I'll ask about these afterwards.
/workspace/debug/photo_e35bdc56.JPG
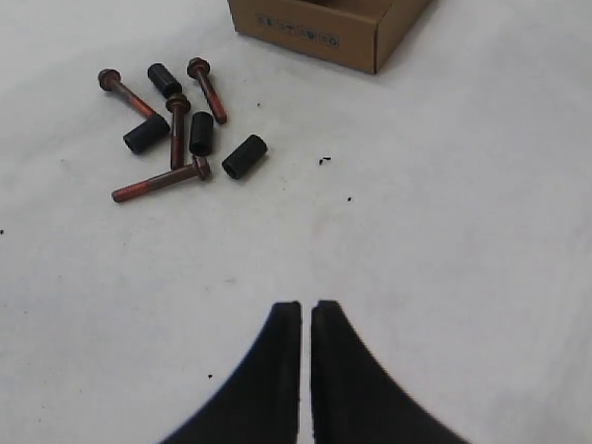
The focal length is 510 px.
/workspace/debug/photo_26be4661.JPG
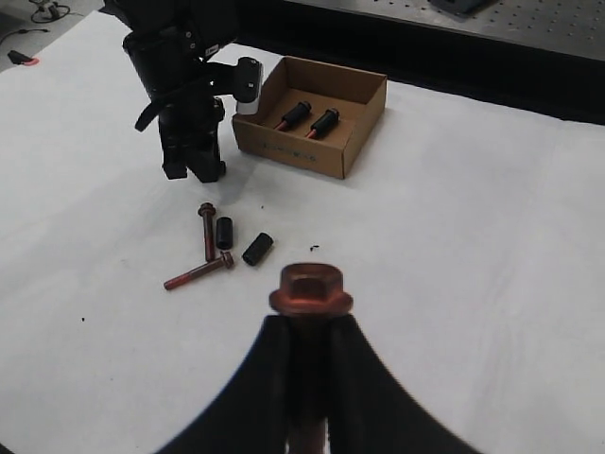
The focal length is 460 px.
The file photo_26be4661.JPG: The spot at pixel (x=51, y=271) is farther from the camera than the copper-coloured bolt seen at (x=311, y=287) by 397 mm.
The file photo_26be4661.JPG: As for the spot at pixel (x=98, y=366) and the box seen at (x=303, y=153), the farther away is the box seen at (x=303, y=153).
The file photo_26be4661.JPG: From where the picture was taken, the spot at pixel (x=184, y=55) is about 426 mm away.
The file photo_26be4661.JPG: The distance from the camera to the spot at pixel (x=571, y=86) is 588 mm.
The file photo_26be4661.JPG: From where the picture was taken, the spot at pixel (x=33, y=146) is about 632 mm away.
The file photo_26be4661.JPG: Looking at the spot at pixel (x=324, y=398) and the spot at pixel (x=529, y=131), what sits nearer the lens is the spot at pixel (x=324, y=398).
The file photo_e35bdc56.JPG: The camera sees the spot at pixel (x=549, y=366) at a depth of 278 mm.
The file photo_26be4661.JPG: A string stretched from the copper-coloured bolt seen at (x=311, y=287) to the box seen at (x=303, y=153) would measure 446 mm.
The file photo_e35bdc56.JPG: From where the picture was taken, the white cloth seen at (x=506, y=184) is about 347 mm away.
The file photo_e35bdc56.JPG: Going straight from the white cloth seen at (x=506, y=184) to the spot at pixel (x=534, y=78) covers 113 mm.
